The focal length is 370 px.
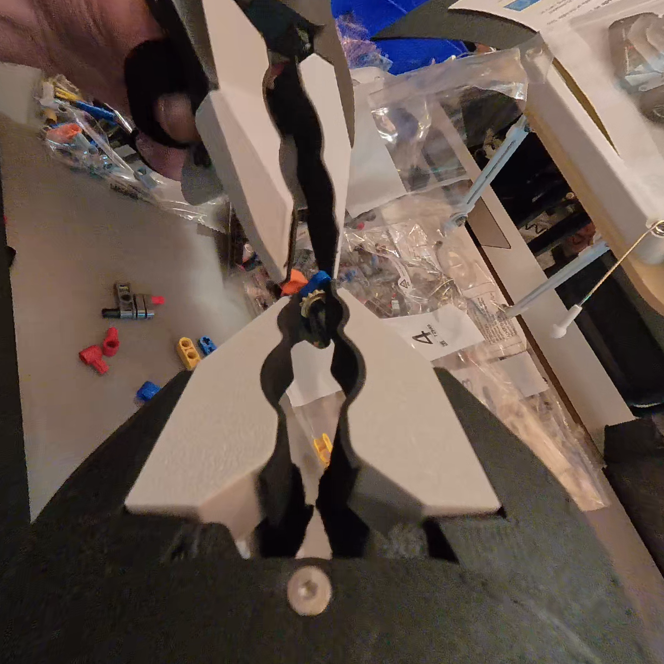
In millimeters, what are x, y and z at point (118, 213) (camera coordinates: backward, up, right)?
(-236, 77, -140)

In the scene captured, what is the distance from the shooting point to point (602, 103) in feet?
0.980

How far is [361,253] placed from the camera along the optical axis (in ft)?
1.064

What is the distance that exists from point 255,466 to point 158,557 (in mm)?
20

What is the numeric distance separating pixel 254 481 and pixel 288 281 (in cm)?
8.4

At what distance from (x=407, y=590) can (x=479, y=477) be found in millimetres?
27

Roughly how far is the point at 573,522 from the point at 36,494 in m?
0.193

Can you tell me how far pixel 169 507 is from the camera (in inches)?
2.43

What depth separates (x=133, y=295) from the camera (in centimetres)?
21.2

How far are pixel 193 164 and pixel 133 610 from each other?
6.02 inches

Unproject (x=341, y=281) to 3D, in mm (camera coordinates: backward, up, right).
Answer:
(-297, 40, 6)

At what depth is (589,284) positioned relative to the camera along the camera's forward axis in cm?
123.2

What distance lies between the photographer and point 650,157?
283mm

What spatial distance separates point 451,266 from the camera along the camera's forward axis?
41.1 cm

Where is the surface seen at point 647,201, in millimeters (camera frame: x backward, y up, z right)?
(-264, 88, 211)

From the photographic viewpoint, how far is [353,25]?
46.5cm

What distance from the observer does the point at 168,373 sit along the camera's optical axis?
0.209m
